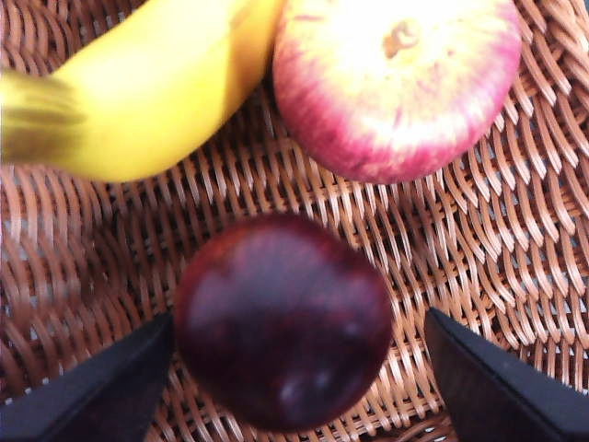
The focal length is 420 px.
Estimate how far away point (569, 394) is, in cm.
7.7
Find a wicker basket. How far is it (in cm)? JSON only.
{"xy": [481, 239], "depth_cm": 16.5}
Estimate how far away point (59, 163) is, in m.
0.09
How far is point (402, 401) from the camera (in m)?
0.17
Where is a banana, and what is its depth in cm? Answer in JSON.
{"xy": [142, 96], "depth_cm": 10.2}
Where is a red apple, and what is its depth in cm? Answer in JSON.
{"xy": [389, 87], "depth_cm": 10.7}
